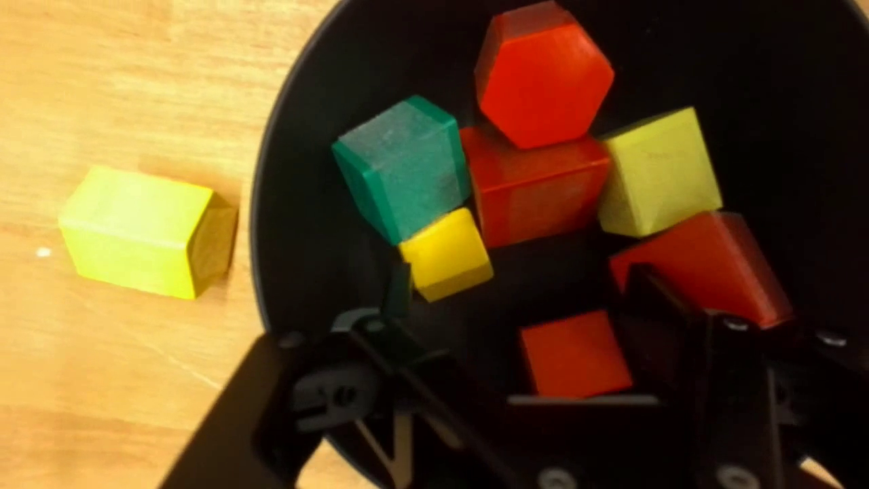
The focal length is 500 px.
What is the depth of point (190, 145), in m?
0.19
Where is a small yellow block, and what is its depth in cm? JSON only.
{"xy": [448, 255], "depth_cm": 17.3}
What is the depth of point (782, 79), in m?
0.14
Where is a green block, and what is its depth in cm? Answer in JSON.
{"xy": [407, 169], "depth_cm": 15.0}
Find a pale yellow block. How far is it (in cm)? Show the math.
Pixel: (659, 173)
Endpoints: (634, 126), (666, 228)
Size in the image = sqrt((666 - 634)^2 + (228 - 126)^2) = 107 px
Actual size: about 3.3 cm
Distance from the camera = focal length * actual size / size in the image = 500 * 3.3 / 107 = 15.4 cm
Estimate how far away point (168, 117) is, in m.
0.19
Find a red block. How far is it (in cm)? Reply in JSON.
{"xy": [713, 265], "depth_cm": 14.7}
